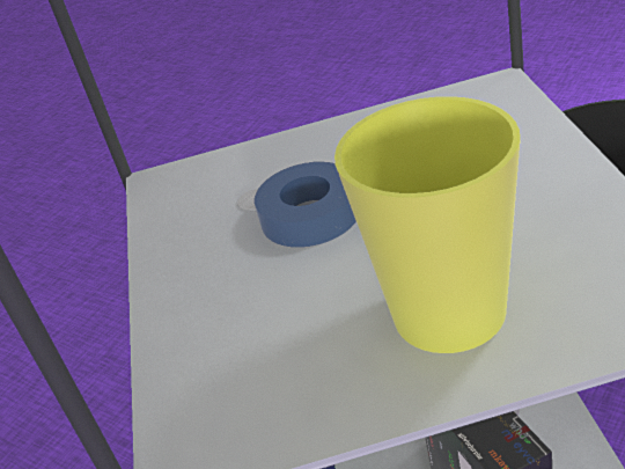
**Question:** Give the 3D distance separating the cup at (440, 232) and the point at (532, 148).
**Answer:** 21.1 centimetres

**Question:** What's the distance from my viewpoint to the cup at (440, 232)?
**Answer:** 35.8 centimetres

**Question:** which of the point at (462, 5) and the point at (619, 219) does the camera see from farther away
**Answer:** the point at (462, 5)

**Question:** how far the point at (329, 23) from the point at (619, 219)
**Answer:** 105.4 centimetres

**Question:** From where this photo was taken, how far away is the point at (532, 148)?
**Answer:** 54.2 centimetres

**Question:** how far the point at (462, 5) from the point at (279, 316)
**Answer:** 106.7 centimetres

